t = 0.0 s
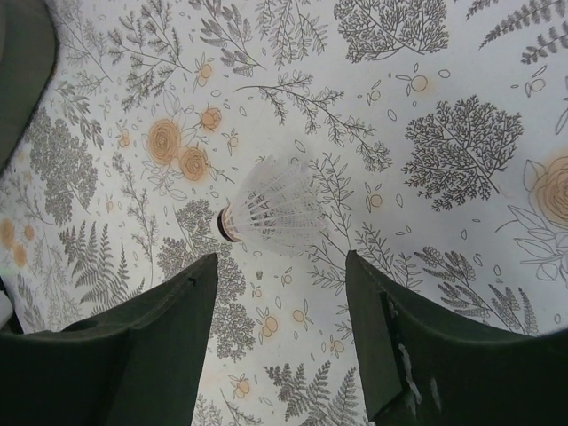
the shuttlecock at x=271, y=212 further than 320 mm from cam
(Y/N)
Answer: N
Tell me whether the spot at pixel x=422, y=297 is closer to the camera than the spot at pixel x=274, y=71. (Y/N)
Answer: Y
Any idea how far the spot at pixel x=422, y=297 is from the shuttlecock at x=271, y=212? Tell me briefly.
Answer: Roughly 164 mm in a straight line.
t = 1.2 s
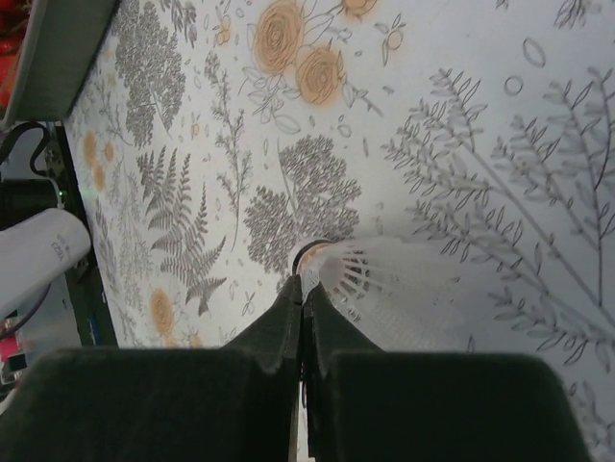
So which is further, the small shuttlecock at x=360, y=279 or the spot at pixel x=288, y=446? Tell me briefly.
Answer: That's the small shuttlecock at x=360, y=279.
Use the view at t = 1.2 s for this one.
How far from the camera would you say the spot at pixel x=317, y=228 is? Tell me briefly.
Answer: I'd estimate 199 mm.
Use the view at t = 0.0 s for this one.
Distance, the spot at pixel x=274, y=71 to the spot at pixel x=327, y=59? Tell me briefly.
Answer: Estimated: 40 mm.
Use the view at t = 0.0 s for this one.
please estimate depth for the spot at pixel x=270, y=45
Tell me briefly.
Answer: Roughly 247 mm.
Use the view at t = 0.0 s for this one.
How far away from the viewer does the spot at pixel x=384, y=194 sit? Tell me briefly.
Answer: Approximately 213 mm.
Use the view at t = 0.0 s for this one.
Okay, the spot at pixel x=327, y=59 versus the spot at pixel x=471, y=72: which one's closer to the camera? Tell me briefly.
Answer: The spot at pixel x=471, y=72 sits closer.
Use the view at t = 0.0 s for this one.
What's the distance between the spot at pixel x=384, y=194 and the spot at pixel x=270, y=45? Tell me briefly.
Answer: Best guess: 134 mm.
